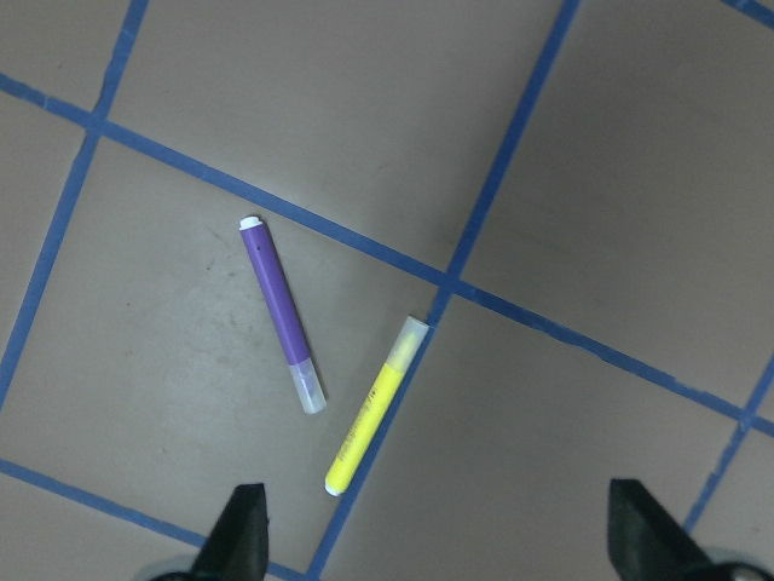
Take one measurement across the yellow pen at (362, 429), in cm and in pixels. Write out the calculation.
Real size ≈ 13.3 cm
Edge pixels: (330, 493), (418, 321)
Size in the image = sqrt((418 - 330)^2 + (493 - 321)^2) = 193 px
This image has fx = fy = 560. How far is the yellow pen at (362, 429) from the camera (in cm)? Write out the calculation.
Distance from the camera = focal length * real size / size in the image = 560 * 13.3 / 193 = 38.6 cm
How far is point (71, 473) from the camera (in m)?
0.383
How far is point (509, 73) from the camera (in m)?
0.355
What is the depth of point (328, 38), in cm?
34.6
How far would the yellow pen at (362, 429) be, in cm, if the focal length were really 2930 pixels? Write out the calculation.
Distance from the camera = focal length * real size / size in the image = 2930 * 13.3 / 193 = 201.9 cm
